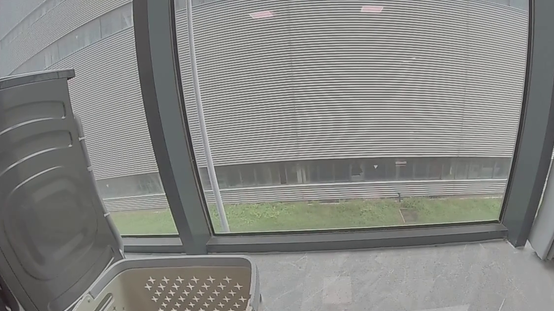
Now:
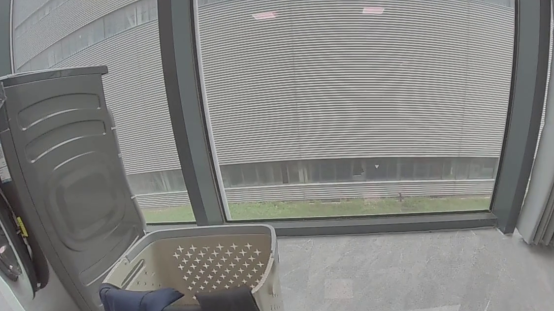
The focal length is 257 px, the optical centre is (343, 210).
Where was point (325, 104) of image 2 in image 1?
[319, 106]
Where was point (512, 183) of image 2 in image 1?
[525, 192]
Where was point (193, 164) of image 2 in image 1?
[173, 173]
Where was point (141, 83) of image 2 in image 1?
[119, 86]
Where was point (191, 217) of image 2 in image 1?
[174, 229]
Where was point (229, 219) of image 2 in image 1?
[218, 231]
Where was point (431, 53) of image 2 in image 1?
[438, 49]
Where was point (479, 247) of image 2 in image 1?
[490, 263]
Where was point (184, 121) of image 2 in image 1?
[163, 128]
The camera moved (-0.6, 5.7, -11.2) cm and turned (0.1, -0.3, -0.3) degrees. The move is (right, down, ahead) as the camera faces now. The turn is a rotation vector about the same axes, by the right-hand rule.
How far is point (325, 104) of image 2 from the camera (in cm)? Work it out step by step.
Same point in image 1: (319, 106)
Lens distortion: too large to triangulate
Depth by eye: about 103.1 cm
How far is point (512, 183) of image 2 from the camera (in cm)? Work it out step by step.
Same point in image 1: (525, 192)
Lens distortion: too large to triangulate
Depth by eye: about 108.2 cm
